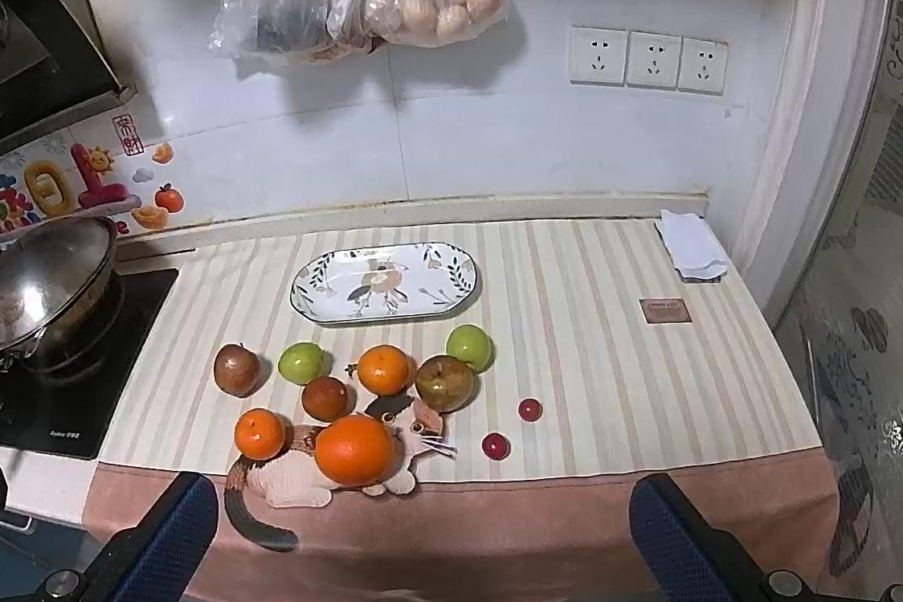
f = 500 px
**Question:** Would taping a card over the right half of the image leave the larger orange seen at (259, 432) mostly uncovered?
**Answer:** Yes.

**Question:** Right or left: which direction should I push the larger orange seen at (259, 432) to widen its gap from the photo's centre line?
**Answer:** Left.

